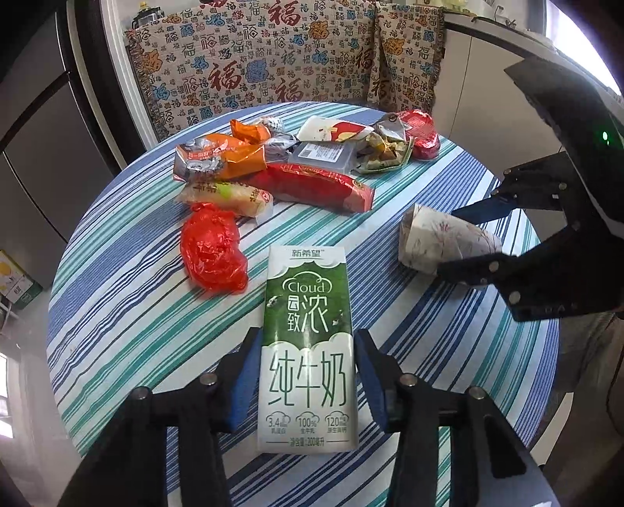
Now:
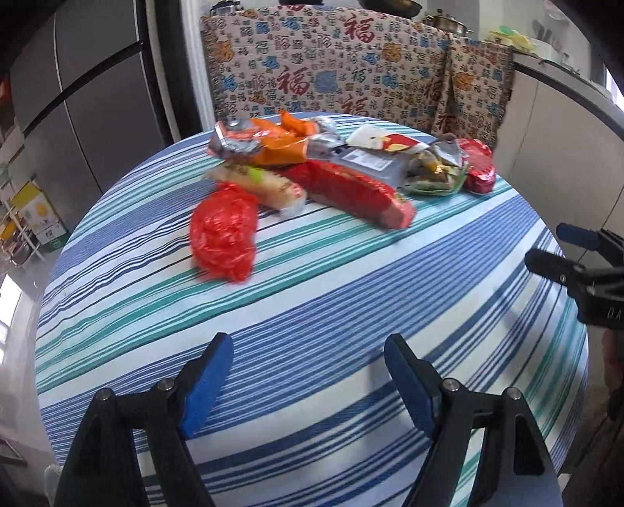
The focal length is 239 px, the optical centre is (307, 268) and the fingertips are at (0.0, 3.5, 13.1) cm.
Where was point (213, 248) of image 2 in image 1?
[212, 269]
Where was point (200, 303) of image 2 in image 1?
[210, 319]
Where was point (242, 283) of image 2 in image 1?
[241, 292]
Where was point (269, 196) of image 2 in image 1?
[240, 207]
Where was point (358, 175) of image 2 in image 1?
[317, 171]
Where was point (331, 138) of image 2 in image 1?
[284, 139]
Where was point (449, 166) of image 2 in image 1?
[395, 143]
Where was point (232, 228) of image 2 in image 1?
[222, 246]
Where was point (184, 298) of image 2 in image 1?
[194, 319]
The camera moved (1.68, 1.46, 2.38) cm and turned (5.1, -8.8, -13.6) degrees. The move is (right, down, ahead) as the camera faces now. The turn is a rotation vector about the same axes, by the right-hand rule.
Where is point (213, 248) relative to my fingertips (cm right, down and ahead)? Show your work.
In image 1: (212, 269)
Lens distortion: small
Corrected for the turn = (212, 269) rotated by (-5.1, 8.8, 13.6) degrees = (252, 272)
Disparity in x = 252 - 213 = 39 px
Pixels from centre = 252 - 307 = -55 px
Depth = (focal length * move right - pixels from centre * move ahead) / disparity = (239 * 1.68 - (-55) * 2.38) / 39 = (401.52 - (-130.9)) / 39 = 532.42 / 39 = 13.7 cm
Right of the camera ≈ -5.8 cm
Down from the camera ≈ -1.2 cm
Offset = (right, down, depth) - fingertips = (-5.8, -1.2, 13.7) - (0.0, 3.5, 13.1) = (-5.8, -4.7, 0.6) cm
Would closing now pinch that exact spot? no
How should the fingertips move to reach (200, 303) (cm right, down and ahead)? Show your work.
In image 1: (210, 319)
Lens distortion: small
Corrected for the turn = (210, 319) rotated by (-5.1, 8.8, 13.6) degrees = (238, 319)
Disparity in x = 238 - 200 = 38 px
Pixels from centre = 238 - 307 = -69 px
Depth = (focal length * move right - pixels from centre * move ahead) / disparity = (239 * 1.68 - (-69) * 2.38) / 38 = (401.52 - (-164.22)) / 38 = 565.74 / 38 = 14.9 cm
Right of the camera ≈ -7.3 cm
Down from the camera ≈ 2.3 cm
Offset = (right, down, depth) - fingertips = (-7.3, 2.3, 14.9) - (0.0, 3.5, 13.1) = (-7.3, -1.2, 1.8) cm
Would closing now pinch that exact spot? no
